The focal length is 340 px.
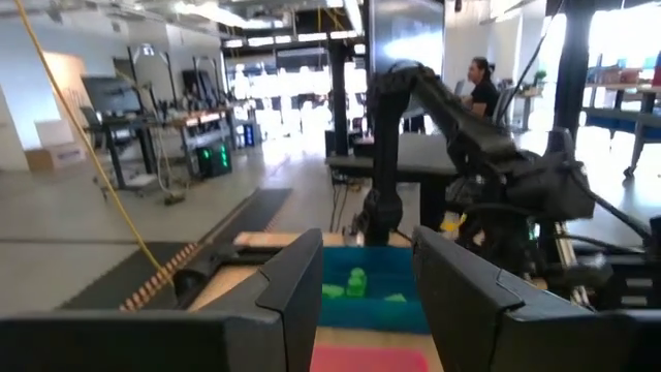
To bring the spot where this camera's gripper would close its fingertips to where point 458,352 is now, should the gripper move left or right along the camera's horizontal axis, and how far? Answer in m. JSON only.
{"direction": "right", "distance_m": 0.018}

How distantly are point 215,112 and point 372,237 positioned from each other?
4.862m

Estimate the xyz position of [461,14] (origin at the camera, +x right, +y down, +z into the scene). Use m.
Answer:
(1.947, -2.651, 5.042)

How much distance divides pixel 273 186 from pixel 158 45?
3154 mm

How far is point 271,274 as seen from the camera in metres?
0.073

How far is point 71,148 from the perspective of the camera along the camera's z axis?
212.55 inches

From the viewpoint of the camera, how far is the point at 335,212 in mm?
3254

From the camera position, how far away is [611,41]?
452.3 centimetres

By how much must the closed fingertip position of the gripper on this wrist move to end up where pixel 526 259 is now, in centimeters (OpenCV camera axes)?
(22.7, 6.7, 29.8)

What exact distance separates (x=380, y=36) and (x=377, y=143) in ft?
1.465

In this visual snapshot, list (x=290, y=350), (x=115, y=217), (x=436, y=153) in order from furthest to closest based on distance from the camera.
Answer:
(x=115, y=217) → (x=436, y=153) → (x=290, y=350)

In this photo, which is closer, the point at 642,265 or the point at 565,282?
the point at 565,282

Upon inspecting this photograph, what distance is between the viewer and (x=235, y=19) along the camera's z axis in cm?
524.4

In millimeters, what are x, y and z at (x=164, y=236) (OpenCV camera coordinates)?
(-1492, 414, 2946)

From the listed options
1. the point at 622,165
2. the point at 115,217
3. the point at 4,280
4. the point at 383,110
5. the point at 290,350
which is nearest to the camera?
the point at 290,350

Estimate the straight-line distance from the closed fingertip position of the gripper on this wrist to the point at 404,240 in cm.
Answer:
71.5

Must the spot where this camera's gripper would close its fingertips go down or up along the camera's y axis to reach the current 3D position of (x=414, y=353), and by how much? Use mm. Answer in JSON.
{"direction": "down", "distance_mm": 194}

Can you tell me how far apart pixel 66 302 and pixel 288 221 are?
1688 mm

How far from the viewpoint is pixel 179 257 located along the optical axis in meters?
2.563

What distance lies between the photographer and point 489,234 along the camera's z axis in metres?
0.430

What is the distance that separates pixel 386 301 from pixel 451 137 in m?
0.269

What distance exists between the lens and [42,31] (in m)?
4.700

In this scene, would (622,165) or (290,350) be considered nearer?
(290,350)

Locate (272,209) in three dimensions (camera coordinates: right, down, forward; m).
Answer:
(-0.626, 0.204, 3.436)

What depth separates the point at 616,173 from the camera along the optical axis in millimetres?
3822

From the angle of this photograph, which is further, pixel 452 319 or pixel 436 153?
pixel 436 153

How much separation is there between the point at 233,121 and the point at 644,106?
5.489 meters
